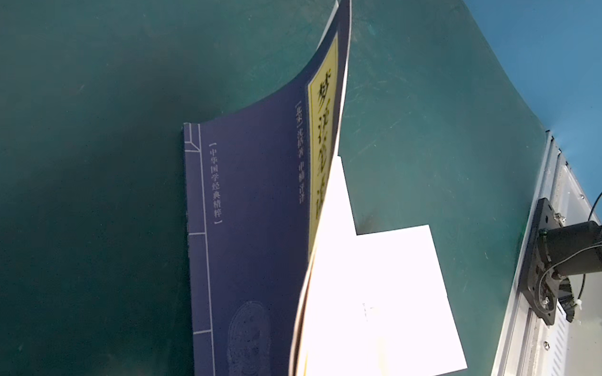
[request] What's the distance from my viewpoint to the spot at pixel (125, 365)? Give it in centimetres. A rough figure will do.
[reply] approx. 15 cm
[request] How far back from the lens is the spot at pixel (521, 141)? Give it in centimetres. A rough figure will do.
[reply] approx. 49 cm
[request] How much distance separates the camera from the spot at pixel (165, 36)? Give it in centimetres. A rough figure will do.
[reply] approx. 20 cm
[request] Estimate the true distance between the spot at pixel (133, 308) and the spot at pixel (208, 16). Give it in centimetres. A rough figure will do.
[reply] approx. 18 cm
